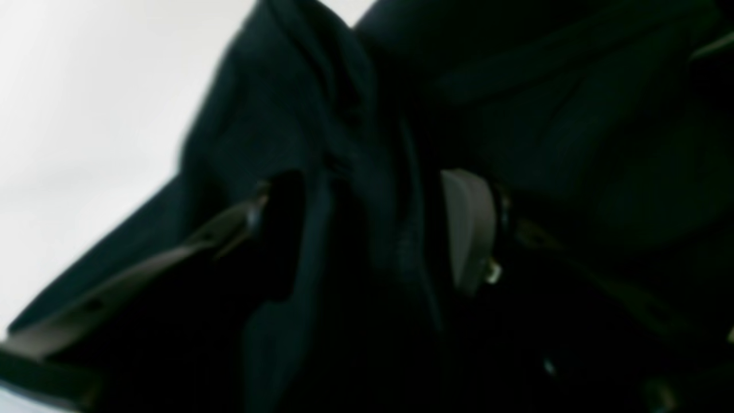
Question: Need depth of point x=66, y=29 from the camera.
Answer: 7.4 in

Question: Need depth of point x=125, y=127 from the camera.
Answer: 7.1 in

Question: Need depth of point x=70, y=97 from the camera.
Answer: 7.1 in

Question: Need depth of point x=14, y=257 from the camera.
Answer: 6.9 in

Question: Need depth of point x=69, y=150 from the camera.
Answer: 7.1 in

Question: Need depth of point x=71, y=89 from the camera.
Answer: 7.2 in

